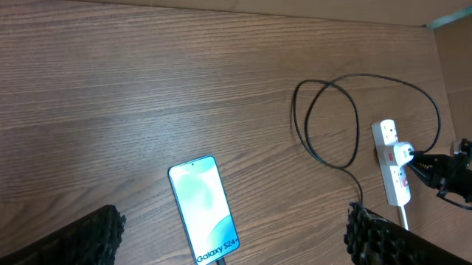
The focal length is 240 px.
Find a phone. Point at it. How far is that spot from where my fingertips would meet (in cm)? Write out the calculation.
Where the fingertips would meet: pixel (234, 217), depth ≈ 9.5 cm
Phone: pixel (194, 176), depth ≈ 36.7 cm
Ahead = object depth - fingertip depth = 36.7 - 9.5 = 27.2 cm
Right of the fingertips ≈ -6.4 cm
Down from the fingertips ≈ 3.3 cm
Straight-line distance = √(ahead² + right² + down²) = √(27.2² + (-6.4)² + 3.3²) = 28.1 cm
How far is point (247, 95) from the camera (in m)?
0.44
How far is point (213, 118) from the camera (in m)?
0.40
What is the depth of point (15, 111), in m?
0.29
